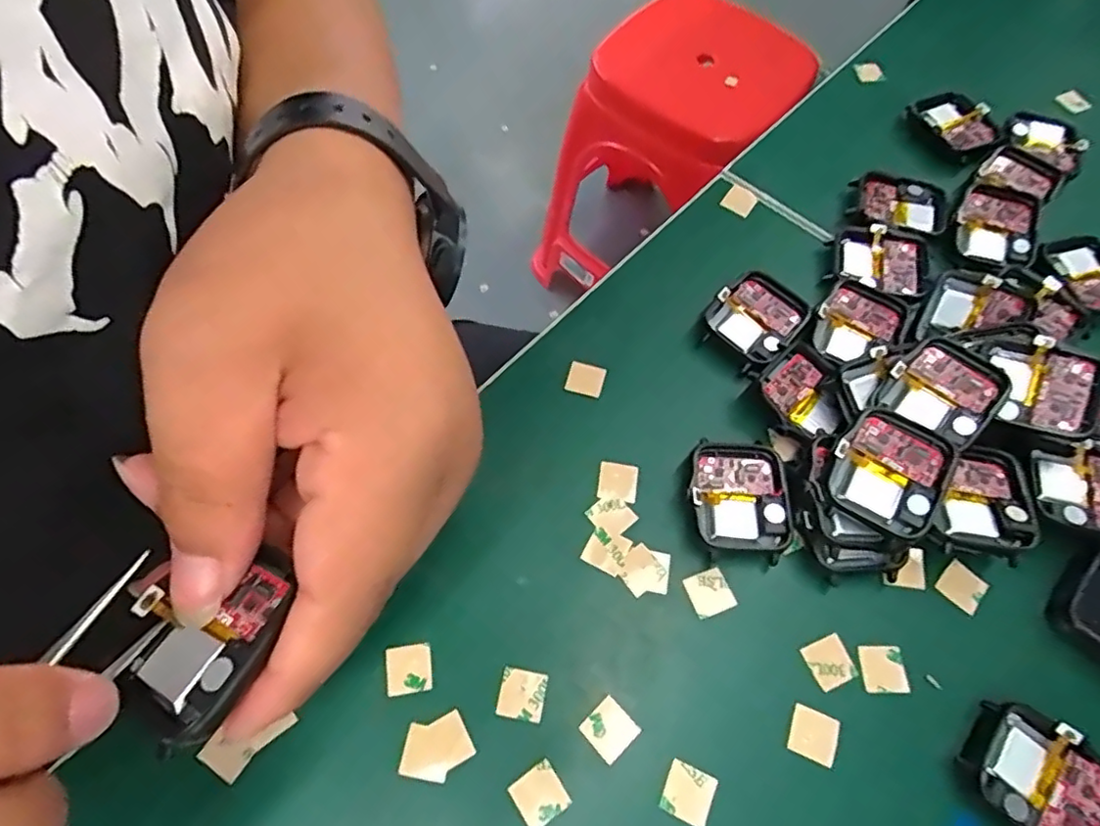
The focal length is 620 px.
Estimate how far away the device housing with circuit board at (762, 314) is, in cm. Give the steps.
Endpoints: (745, 370), (809, 307)
True span ≈ 4.1 cm
Apparent span = √((809 − 745)² + (370 − 307)²) = 90 px
Distance from the camera = focal length × true span ÷ apparent span = 620 × 4.1 ÷ 90 = 28.2 cm
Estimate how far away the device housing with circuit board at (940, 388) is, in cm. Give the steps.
Endpoints: (893, 364), (992, 416)
True span ≈ 4.4 cm
Apparent span = √((992 − 893)² + (416 − 364)²) = 112 px
Distance from the camera = focal length × true span ÷ apparent span = 620 × 4.4 ÷ 112 = 24.4 cm
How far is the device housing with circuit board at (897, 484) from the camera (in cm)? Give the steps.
Endpoints: (831, 446), (939, 501)
True span ≈ 4.4 cm
Apparent span = √((939 − 831)² + (501 − 446)²) = 121 px
Distance from the camera = focal length × true span ÷ apparent span = 620 × 4.4 ÷ 121 = 22.5 cm
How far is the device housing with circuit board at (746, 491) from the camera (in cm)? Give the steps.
Endpoints: (739, 444), (739, 551)
True span ≈ 4.2 cm
Apparent span = 551 − 444 = 107 px
Distance from the camera = focal length × true span ÷ apparent span = 620 × 4.2 ÷ 107 = 24.3 cm
